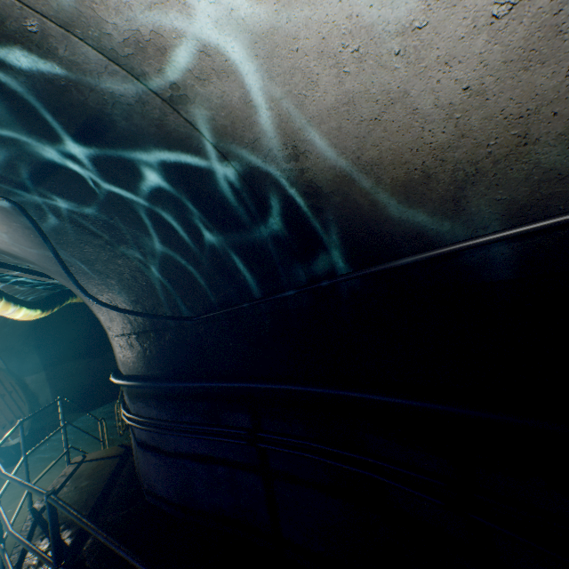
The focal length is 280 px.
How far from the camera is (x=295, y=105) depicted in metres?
1.35

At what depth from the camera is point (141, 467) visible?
3822 millimetres

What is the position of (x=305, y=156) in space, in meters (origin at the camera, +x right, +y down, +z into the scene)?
(0.11, -0.69, 1.53)

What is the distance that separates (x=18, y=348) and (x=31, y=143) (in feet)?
33.8

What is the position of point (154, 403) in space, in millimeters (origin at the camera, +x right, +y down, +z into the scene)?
(-1598, 1456, 3490)

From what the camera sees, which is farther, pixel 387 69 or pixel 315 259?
pixel 315 259

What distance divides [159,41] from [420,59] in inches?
45.2

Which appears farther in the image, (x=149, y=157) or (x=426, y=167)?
(x=149, y=157)

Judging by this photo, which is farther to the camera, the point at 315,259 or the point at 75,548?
the point at 75,548

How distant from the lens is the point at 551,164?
3.30 ft

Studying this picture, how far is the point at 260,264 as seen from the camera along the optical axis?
88.6 inches

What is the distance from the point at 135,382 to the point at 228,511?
1.78 meters

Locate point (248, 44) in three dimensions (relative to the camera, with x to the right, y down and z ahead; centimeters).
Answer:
(-15, -103, 122)

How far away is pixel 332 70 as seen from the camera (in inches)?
46.4

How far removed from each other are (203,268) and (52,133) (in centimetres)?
136

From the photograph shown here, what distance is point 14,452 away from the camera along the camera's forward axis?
8.02 m

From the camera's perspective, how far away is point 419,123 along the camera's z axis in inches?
45.7

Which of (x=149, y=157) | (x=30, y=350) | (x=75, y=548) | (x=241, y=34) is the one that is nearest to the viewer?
(x=241, y=34)

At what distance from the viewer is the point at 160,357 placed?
332 cm

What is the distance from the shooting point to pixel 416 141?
121cm

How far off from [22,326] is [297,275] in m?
11.0

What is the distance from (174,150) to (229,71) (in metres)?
0.70

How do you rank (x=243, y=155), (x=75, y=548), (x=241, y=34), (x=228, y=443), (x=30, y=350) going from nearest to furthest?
(x=241, y=34), (x=243, y=155), (x=228, y=443), (x=75, y=548), (x=30, y=350)
